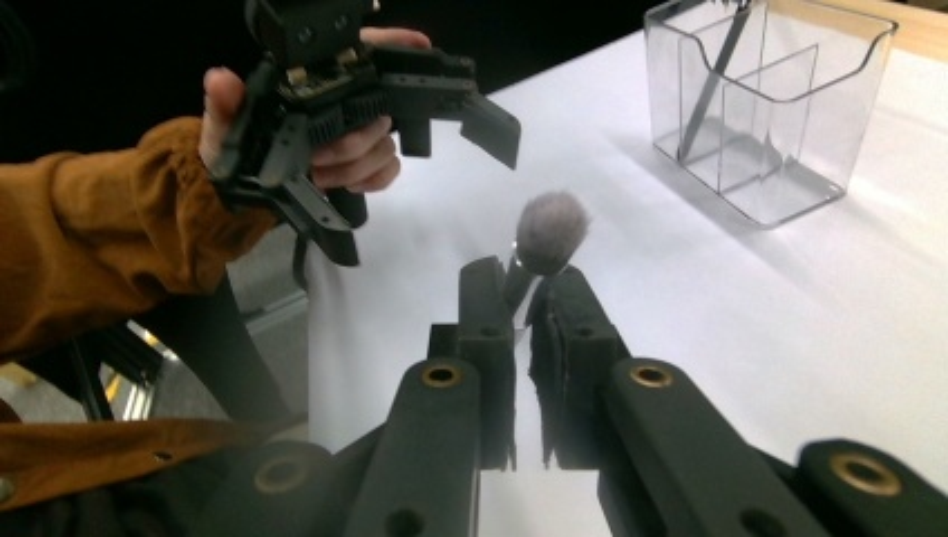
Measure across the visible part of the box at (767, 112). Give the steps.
Physical span: about 13.0 cm
Edges: (651, 112), (870, 112)
Apparent span = 870 - 651 = 219 px
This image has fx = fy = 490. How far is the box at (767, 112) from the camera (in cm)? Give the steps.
Distance = focal length * physical span / apparent span = 490 * 13.0 / 219 = 29.1 cm
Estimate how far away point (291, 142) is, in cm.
21.6
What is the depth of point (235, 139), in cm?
21.2
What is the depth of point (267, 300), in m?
1.505
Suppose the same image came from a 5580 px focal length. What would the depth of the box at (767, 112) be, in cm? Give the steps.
Distance = focal length * physical span / apparent span = 5580 * 13.0 / 219 = 331.2 cm
